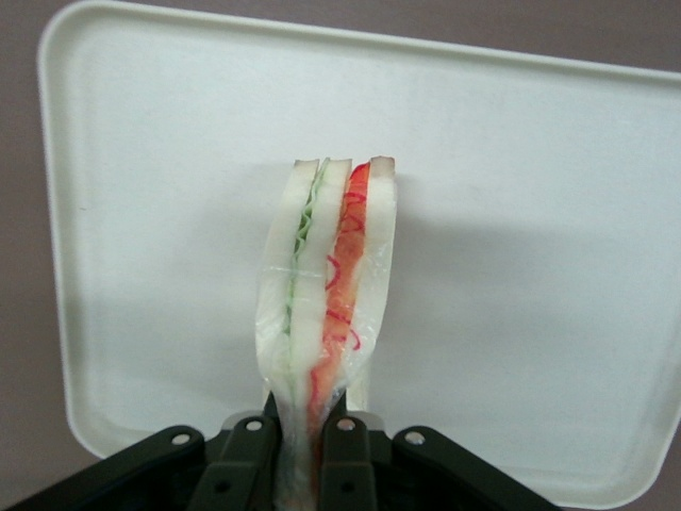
the sandwich depth estimate:
14.7 centimeters
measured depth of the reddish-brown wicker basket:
Not found
the cream tray at 532,214 z distance from camera:
22.9 centimeters
camera depth of the spot at 134,276:
24.0 centimeters
